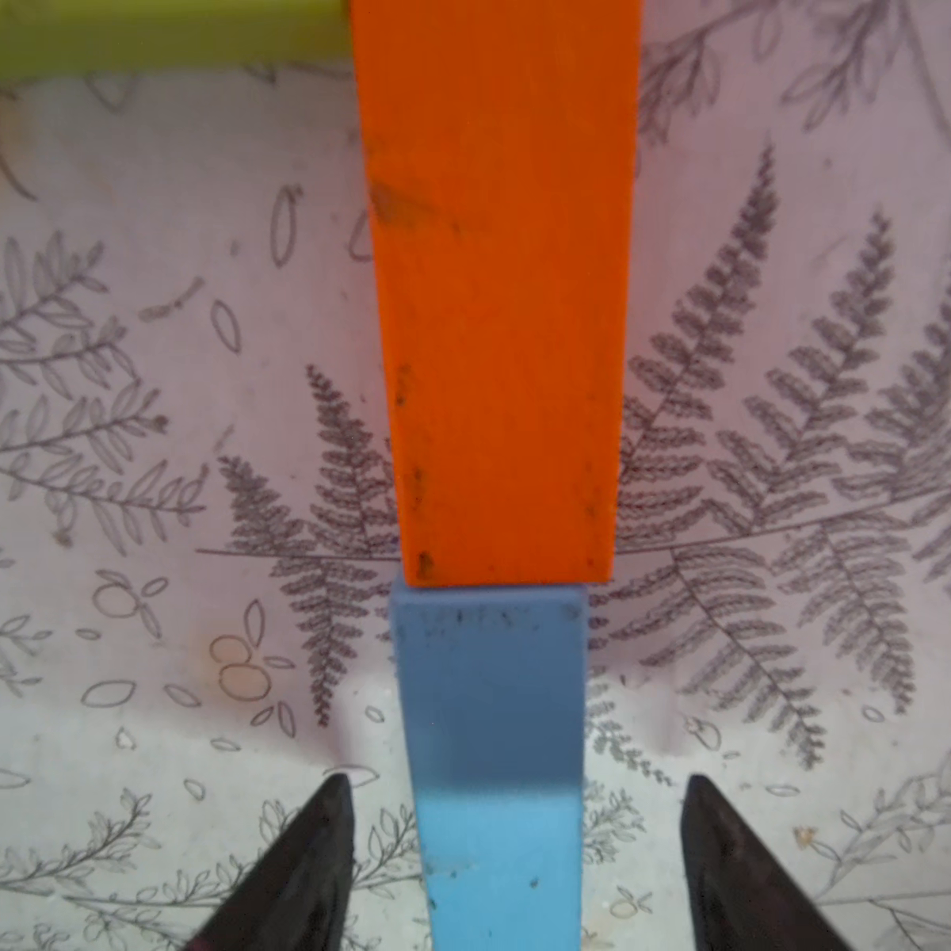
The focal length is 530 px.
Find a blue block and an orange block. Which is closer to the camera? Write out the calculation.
Blue block: pixel (494, 724), depth ≈ 7.9 cm
Orange block: pixel (498, 288), depth ≈ 5.8 cm
Comparison: 5.8 < 7.9
Closer: orange block
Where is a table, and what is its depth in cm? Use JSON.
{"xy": [934, 578], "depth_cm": 8.9}
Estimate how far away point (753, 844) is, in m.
0.075
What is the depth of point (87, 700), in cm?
9.2
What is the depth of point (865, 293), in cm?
7.3
